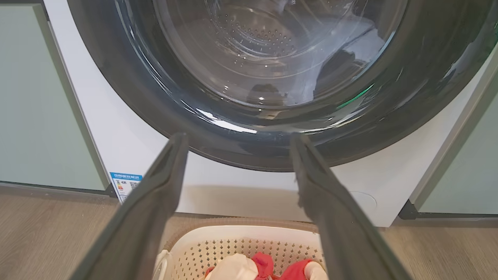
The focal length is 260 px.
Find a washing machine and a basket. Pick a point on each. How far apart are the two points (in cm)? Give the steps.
Washing machine: at (249, 35), depth: about 35.9 cm
Basket: at (211, 242), depth: about 44.8 cm
Offset across the image: about 33.6 cm
Depth offset = 44.8 - 35.9 = 8.9 cm
Total distance = sqrt(offset across the image^2 + depth offset^2) = sqrt(33.6^2 + 8.9^2) = 34.8 cm
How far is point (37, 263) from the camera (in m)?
0.52
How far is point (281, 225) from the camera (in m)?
0.44
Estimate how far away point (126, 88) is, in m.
0.36
